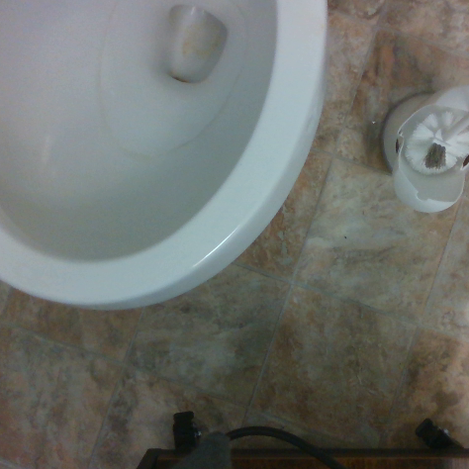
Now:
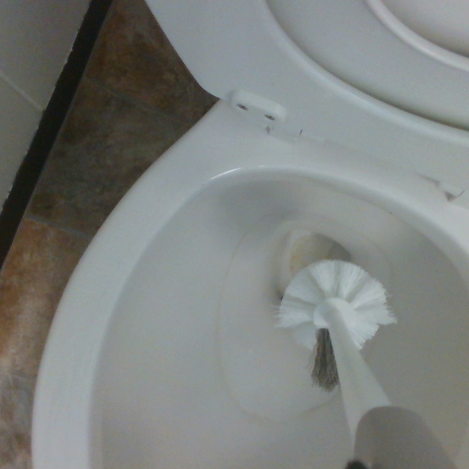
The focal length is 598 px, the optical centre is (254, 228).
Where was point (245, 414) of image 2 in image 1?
[124, 151]
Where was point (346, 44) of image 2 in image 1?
out of view
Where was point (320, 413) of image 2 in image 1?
[185, 146]
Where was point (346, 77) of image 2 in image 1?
out of view
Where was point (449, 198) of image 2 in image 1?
out of view
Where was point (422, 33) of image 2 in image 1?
out of view
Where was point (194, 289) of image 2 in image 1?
[69, 38]
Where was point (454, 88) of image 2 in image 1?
out of view
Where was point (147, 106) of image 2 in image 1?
out of view
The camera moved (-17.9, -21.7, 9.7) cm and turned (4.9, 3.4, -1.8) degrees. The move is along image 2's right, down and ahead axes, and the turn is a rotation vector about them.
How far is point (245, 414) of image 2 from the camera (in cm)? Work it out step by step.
Match in image 1: (124, 151)
Lens distortion: small
Without the rotation = (124, 151) rotated by (-4.9, -3.4, 1.8) degrees = (89, 197)
Disparity in y = 197 - 414 = -217 px
Pixels from centre = 197 - 228 = -31 px
Depth = (focal length · move down - pixels from centre · move ahead) / disparity = (598 · (-21.7) - (-31) · 9.7) / (-217) = (-12976.6 - (-300.7)) / (-217) = -12675.9 / (-217) = 58.4 cm
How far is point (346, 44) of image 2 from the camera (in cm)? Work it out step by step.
Match in image 1: out of view, so can't triangulate
Depth by eye ≈ 32.3 cm
